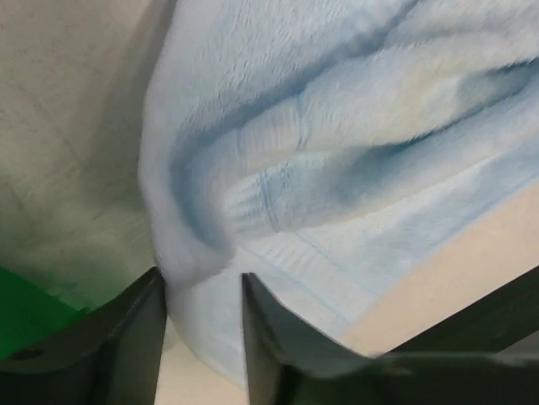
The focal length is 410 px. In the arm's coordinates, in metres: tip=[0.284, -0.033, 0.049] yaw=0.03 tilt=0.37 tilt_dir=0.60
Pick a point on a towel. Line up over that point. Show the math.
Towel: pixel (337, 124)
Where the gripper would land: (202, 277)
Offset right in the picture ≈ 0.053 m
Offset up in the picture ≈ 0.047 m
Picture right, in the arm's axes = (cos(yaw), sin(yaw)) = (cos(0.03), sin(0.03)) = (1.000, 0.030)
Picture up, in the arm's axes = (-sin(yaw), cos(yaw)) = (-0.030, 1.000)
Move = offset right * picture right + offset up * picture up = 0.053 * (1.000, 0.030) + 0.047 * (-0.030, 1.000) = (0.052, 0.049) m
Target = tip + move = (0.284, -0.033) + (0.052, 0.049) = (0.336, 0.016) m
Length of the move = sqrt(0.052^2 + 0.049^2) = 0.071 m
Lined up already (within 0.02 m)? 0.071 >= 0.02, so no
